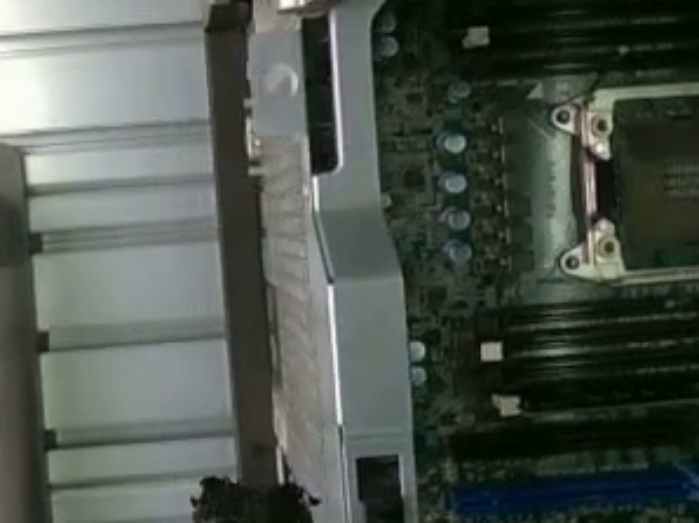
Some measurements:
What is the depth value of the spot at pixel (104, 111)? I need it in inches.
14.1 inches
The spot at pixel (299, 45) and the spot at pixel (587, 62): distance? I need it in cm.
18.5 centimetres
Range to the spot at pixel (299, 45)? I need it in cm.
21.8 centimetres
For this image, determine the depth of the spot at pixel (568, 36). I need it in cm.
36.7 centimetres
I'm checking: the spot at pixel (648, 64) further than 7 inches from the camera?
yes
